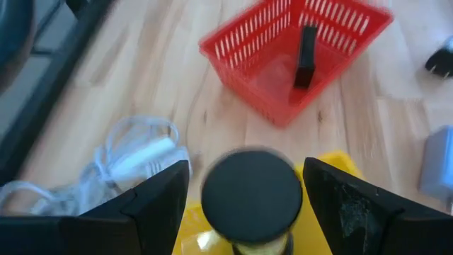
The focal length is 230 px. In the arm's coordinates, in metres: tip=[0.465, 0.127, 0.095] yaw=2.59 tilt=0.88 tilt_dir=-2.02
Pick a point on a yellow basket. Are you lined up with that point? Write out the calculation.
Yellow basket: pixel (199, 241)
Going straight down, the gripper lands at: (249, 169)
Offset right in the image ≈ -0.046 m
Offset up in the image ≈ -0.023 m
Image right, in the arm's axes = (cos(yaw), sin(yaw)) = (cos(2.59), sin(2.59)) = (-0.852, 0.524)
Image up, in the arm's axes = (-sin(yaw), cos(yaw)) = (-0.524, -0.852)
Move = offset right * image right + offset up * image up = -0.046 * (-0.852, 0.524) + (-0.023) * (-0.524, -0.852) = (0.051, -0.005) m
Target = tip + move = (0.465, 0.127) + (0.051, -0.005) = (0.516, 0.122) m
Distance to move = sqrt(0.051^2 + (-0.005)^2) = 0.051 m
Lined up (within 0.02 m)? 0.051 >= 0.02, so no
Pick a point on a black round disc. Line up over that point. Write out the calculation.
Black round disc: pixel (252, 188)
Going straight down, the gripper lands at: (249, 169)
Offset right in the image ≈ 0.002 m
Offset up in the image ≈ -0.008 m
Image right, in the arm's axes = (cos(yaw), sin(yaw)) = (cos(2.59), sin(2.59)) = (-0.852, 0.524)
Image up, in the arm's axes = (-sin(yaw), cos(yaw)) = (-0.524, -0.852)
Move = offset right * image right + offset up * image up = 0.002 * (-0.852, 0.524) + (-0.008) * (-0.524, -0.852) = (0.002, 0.008) m
Target = tip + move = (0.465, 0.127) + (0.002, 0.008) = (0.467, 0.135) m
Distance to move = sqrt(0.002^2 + 0.008^2) = 0.008 m
Already lined up (within 0.02 m)? 0.008 < 0.02, so yes
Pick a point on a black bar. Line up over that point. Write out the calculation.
Black bar: pixel (23, 134)
Going straight down, the gripper lands at: (249, 169)
Offset right in the image ≈ -0.236 m
Offset up in the image ≈ 0.077 m
Image right, in the arm's axes = (cos(yaw), sin(yaw)) = (cos(2.59), sin(2.59)) = (-0.852, 0.524)
Image up, in the arm's axes = (-sin(yaw), cos(yaw)) = (-0.524, -0.852)
Move = offset right * image right + offset up * image up = -0.236 * (-0.852, 0.524) + 0.077 * (-0.524, -0.852) = (0.161, -0.189) m
Target = tip + move = (0.465, 0.127) + (0.161, -0.189) = (0.626, -0.062) m
Distance to move = sqrt(0.161^2 + (-0.189)^2) = 0.248 m
Already lined up (within 0.02 m)? 0.248 >= 0.02, so no
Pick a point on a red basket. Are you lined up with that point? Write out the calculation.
Red basket: pixel (250, 49)
Going straight down, the gripper lands at: (249, 169)
Offset right in the image ≈ 0.006 m
Offset up in the image ≈ 0.173 m
Image right, in the arm's axes = (cos(yaw), sin(yaw)) = (cos(2.59), sin(2.59)) = (-0.852, 0.524)
Image up, in the arm's axes = (-sin(yaw), cos(yaw)) = (-0.524, -0.852)
Move = offset right * image right + offset up * image up = 0.006 * (-0.852, 0.524) + 0.173 * (-0.524, -0.852) = (-0.096, -0.144) m
Target = tip + move = (0.465, 0.127) + (-0.096, -0.144) = (0.369, -0.017) m
Distance to move = sqrt((-0.096)^2 + (-0.144)^2) = 0.173 m
Lined up (within 0.02 m)? 0.173 >= 0.02, so no
